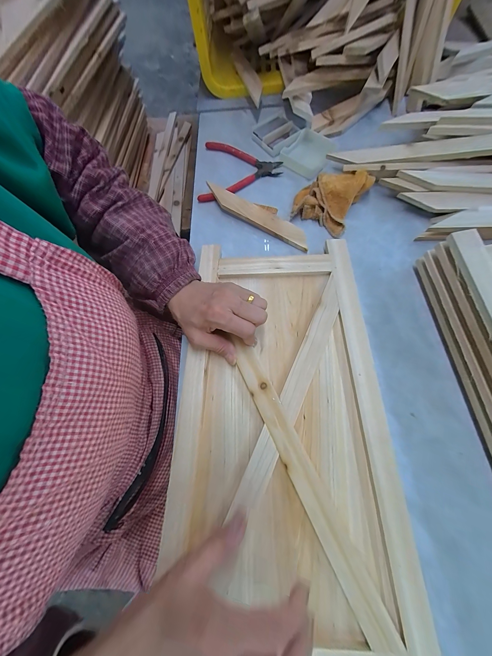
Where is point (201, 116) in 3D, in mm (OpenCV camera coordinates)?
(-89, -424, 472)

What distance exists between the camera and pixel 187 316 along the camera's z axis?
0.267m

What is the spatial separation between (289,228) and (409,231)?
0.178 metres

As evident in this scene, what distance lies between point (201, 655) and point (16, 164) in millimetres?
359

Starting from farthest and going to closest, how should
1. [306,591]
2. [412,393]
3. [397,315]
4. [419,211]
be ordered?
[419,211]
[397,315]
[412,393]
[306,591]

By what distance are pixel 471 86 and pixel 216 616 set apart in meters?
0.700

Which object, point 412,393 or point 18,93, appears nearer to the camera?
point 18,93

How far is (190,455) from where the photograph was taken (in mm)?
265

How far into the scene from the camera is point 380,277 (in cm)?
33.4

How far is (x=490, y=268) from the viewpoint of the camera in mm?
255

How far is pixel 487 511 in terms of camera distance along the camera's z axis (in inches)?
9.49

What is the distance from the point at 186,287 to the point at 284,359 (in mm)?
150

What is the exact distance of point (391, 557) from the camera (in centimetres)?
22.4

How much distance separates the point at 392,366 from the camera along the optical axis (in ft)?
0.981

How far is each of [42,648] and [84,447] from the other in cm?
15.8

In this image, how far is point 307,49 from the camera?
1.306 ft

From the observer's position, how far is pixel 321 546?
0.237 metres

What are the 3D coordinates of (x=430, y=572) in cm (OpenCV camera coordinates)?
(18.2, 24.2, 23.3)

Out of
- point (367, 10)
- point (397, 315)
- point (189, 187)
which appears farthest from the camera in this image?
point (189, 187)

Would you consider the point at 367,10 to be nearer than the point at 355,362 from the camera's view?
No

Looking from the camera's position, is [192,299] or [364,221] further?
[364,221]

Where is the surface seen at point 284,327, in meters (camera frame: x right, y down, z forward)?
(0.050, -0.001, 0.310)

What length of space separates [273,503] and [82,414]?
0.211 meters
